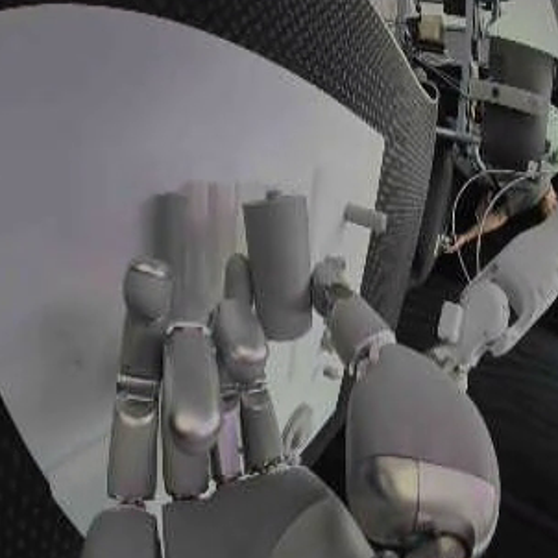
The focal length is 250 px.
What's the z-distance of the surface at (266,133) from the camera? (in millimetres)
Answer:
about 156 mm
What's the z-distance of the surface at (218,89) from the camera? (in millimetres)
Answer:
about 123 mm
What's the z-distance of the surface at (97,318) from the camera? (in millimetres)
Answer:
about 100 mm
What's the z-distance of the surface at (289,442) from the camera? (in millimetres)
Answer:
about 274 mm
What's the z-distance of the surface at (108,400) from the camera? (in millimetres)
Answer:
about 109 mm
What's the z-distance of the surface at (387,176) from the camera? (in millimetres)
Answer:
about 344 mm
